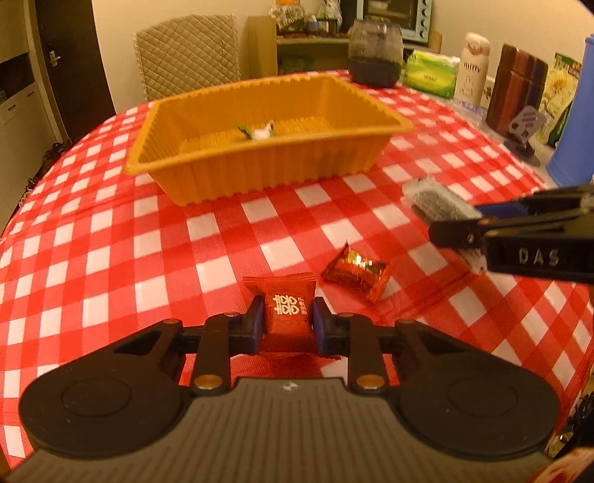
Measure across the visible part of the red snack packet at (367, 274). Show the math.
Physical size ≈ 4.2 cm
Edges: (334, 258), (386, 283)
Apparent size = sqrt((386 - 334)^2 + (283 - 258)^2) = 58 px
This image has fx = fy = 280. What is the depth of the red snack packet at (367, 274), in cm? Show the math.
Depth = focal length * physical size / apparent size = 280 * 4.2 / 58 = 20.3 cm
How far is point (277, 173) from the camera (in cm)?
26.2
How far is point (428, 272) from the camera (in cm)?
20.4
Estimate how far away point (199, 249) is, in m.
0.225
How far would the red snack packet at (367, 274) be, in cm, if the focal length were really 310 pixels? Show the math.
Depth = focal length * physical size / apparent size = 310 * 4.2 / 58 = 22.4 cm
